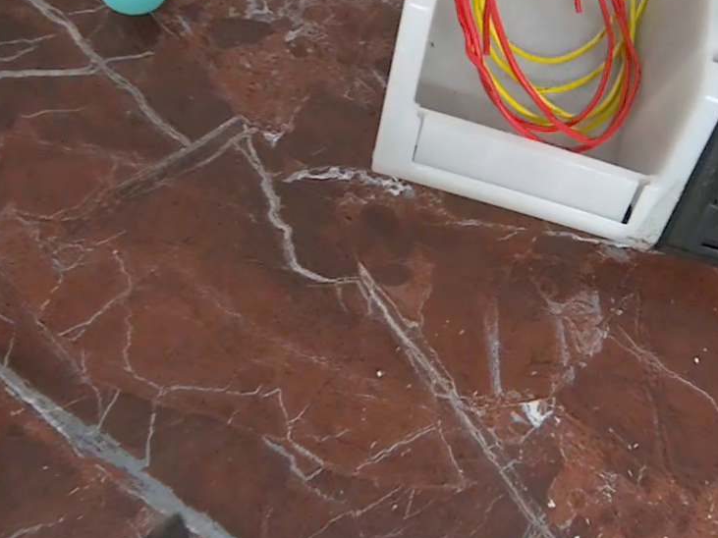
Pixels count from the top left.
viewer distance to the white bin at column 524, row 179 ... 10.0 in
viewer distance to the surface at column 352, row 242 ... 11.2 in
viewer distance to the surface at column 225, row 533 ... 10.2 in
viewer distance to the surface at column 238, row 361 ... 10.7 in
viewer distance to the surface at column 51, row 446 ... 10.4 in
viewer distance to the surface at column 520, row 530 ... 10.3 in
